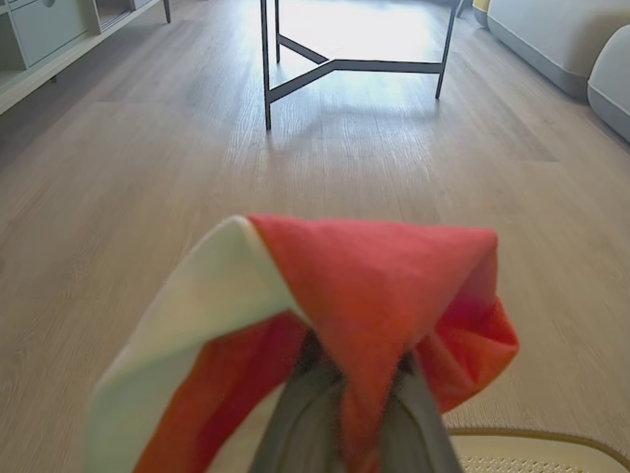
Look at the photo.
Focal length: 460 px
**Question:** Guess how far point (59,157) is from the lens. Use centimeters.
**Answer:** The camera is 131.8 centimeters from point (59,157).

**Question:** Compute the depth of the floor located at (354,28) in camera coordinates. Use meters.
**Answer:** The camera is 2.471 meters from the floor located at (354,28).

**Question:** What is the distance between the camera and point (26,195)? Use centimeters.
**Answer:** Around 116.8 centimeters.

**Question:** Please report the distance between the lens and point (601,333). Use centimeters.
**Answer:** Somewhere near 78.1 centimeters.

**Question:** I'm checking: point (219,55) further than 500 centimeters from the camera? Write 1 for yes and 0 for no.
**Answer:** 0

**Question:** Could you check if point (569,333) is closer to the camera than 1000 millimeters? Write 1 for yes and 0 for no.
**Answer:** 1

